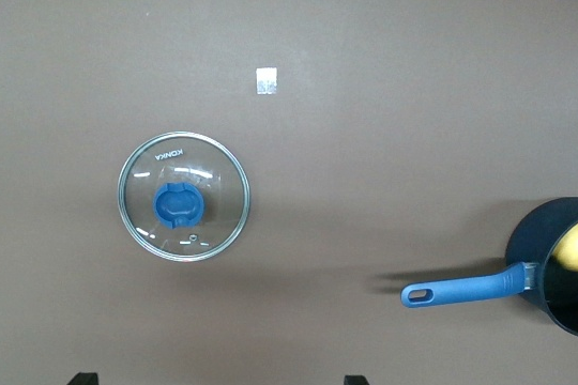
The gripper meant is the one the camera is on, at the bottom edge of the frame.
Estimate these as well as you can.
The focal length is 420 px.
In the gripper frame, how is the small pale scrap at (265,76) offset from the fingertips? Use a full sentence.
In the gripper's own frame, the offset from the fingertips to the small pale scrap at (265,76) is 3.0 cm right, 21.5 cm up and 36.5 cm forward.

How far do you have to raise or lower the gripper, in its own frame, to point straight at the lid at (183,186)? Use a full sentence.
In gripper coordinates, the vertical correction needed to align with the lid at (183,186) is 8.0 cm up.

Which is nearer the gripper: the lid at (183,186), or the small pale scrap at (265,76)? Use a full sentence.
Checking the lid at (183,186) against the small pale scrap at (265,76), the one nearer my gripper is the lid.

